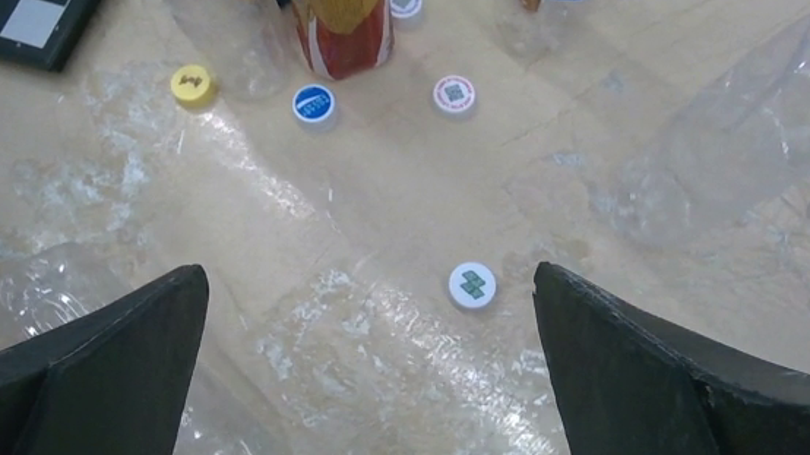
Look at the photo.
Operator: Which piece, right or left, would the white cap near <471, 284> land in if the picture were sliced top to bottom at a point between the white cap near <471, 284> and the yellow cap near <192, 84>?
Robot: Right
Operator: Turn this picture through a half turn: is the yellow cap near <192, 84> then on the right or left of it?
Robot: Right
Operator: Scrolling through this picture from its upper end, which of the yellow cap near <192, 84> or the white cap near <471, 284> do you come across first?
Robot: The yellow cap
